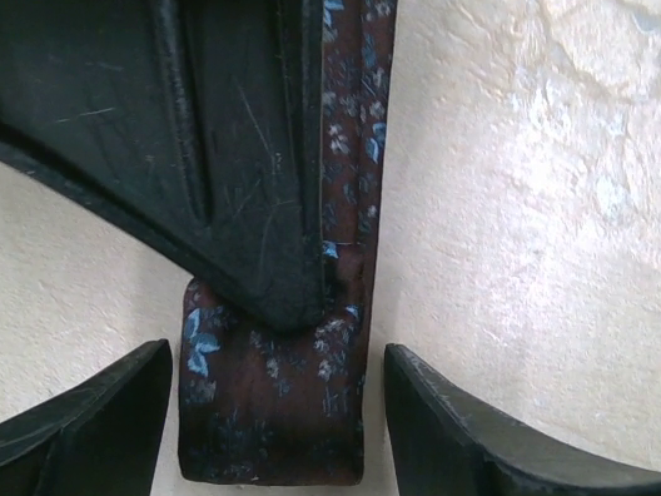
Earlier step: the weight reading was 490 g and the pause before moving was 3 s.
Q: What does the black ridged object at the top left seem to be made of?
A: Plastic, by the look of it
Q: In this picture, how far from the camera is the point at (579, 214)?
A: 16.6 centimetres
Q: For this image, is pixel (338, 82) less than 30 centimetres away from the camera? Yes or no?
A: Yes
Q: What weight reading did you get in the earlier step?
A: 490 g
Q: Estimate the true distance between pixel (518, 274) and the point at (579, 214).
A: 2.6 centimetres
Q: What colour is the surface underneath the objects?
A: It is a pale beige or cream colour.
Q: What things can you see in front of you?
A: A dark floral-patterned object, a black ridged object, a pale surface and your gripper fingers
